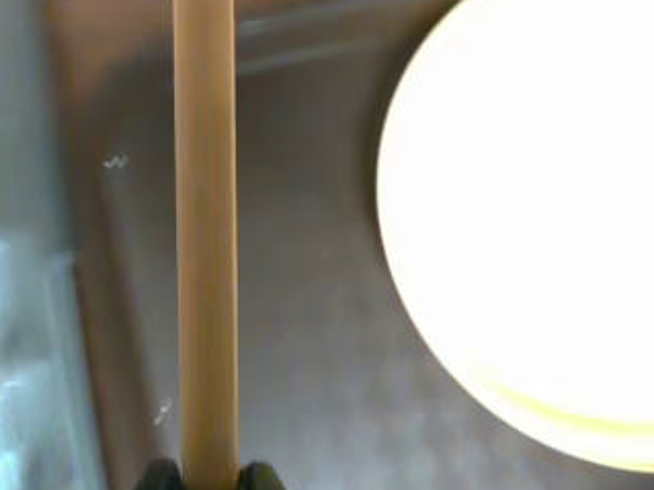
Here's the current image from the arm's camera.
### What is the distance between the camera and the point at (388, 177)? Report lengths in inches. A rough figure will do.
10 in

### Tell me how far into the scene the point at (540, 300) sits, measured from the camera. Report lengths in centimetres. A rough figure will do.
27 cm

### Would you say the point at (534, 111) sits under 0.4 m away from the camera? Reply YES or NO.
YES

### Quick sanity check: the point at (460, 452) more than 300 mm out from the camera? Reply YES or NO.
NO

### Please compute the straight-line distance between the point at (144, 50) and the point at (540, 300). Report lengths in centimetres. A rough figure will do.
18 cm

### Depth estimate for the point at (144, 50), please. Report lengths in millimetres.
262 mm

